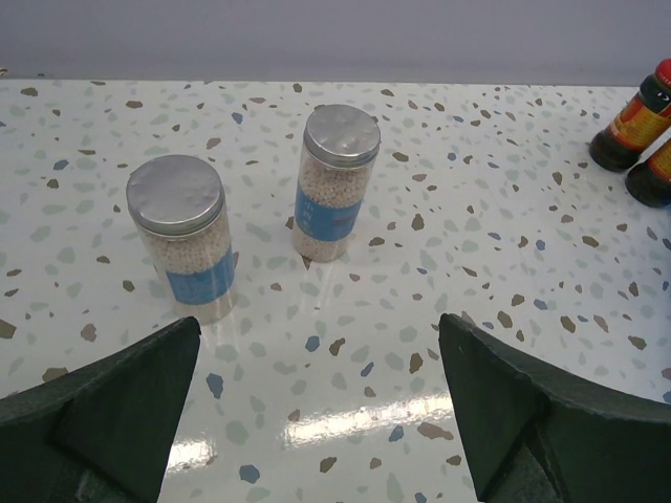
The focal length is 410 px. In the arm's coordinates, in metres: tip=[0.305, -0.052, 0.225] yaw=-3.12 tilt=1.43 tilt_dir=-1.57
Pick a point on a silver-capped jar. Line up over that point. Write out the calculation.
Silver-capped jar: pixel (175, 198)
Where the gripper would land: (291, 433)
Gap right in the picture ~ -0.085 m
Gap up in the picture ~ 0.106 m
Picture right, in the arm's axes = (cos(yaw), sin(yaw)) = (cos(-3.12), sin(-3.12)) = (-1.000, -0.022)
Picture up, in the arm's axes = (-sin(yaw), cos(yaw)) = (0.022, -1.000)
Move = gap right * picture right + gap up * picture up = -0.085 * (-1.000, -0.022) + 0.106 * (0.022, -1.000) = (0.087, -0.104) m
Target = tip + move = (0.305, -0.052) + (0.087, -0.104) = (0.392, -0.156) m
Length of the move = sqrt(0.087**2 + (-0.104)**2) = 0.136 m
Lined up before moving (within 0.02 m)? 0.136 >= 0.02, so no
